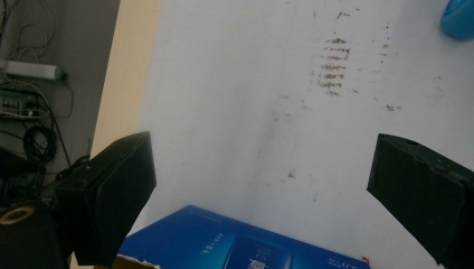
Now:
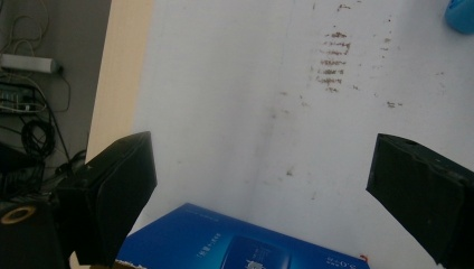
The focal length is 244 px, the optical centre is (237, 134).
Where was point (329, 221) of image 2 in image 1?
[330, 223]
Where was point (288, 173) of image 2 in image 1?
[290, 175]
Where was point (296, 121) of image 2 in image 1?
[298, 124]
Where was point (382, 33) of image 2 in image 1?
[381, 39]
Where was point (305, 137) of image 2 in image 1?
[307, 139]
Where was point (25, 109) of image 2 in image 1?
[28, 115]
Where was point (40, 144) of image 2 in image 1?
[42, 149]
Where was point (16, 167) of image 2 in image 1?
[16, 172]
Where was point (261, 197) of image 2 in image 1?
[262, 199]
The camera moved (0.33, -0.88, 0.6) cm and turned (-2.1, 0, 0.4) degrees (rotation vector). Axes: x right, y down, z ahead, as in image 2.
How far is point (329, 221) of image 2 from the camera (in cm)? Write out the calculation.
Match in image 1: (330, 223)
Lens distortion: small
Corrected for the turn = (330, 223) rotated by (2.1, 0, -0.4) degrees = (329, 212)
Parallax in y = 212 - 221 = -9 px, too small to triangulate
Depth by eye ~ 30.3 cm
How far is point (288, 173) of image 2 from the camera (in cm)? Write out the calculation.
Match in image 1: (290, 175)
Lens distortion: small
Corrected for the turn = (290, 175) rotated by (2.1, 0, -0.4) degrees = (290, 165)
Parallax in y = 165 - 173 = -8 px, too small to triangulate
Depth by eye ~ 31.4 cm
